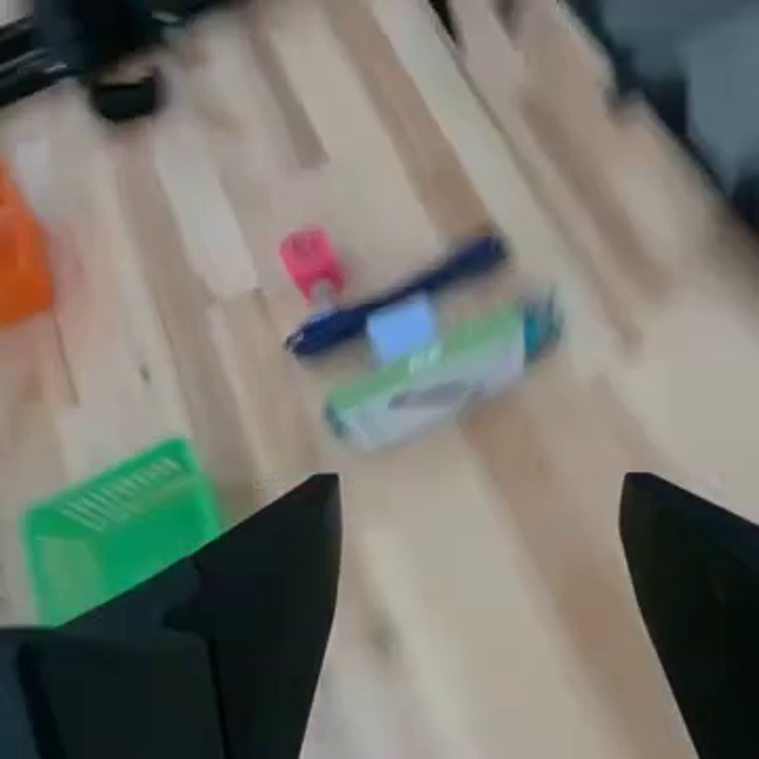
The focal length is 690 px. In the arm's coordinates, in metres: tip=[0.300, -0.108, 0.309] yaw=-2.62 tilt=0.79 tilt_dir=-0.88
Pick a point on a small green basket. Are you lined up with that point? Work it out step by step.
Small green basket: at (114, 528)
Going straight down, the gripper lands at: (534, 640)
Offset right in the image ≈ -0.269 m
Offset up in the image ≈ 0.070 m
Image right, in the arm's axes = (cos(yaw), sin(yaw)) = (cos(-2.62), sin(-2.62)) = (-0.867, -0.498)
Image up, in the arm's axes = (-sin(yaw), cos(yaw)) = (0.498, -0.867)
Move = offset right * image right + offset up * image up = -0.269 * (-0.867, -0.498) + 0.070 * (0.498, -0.867) = (0.268, 0.073) m
Goal = tip + move = (0.300, -0.108) + (0.268, 0.073) = (0.568, -0.035) m
Length of the move = sqrt(0.268^2 + 0.073^2) = 0.278 m
Lined up (within 0.02 m)? 0.278 >= 0.02, so no
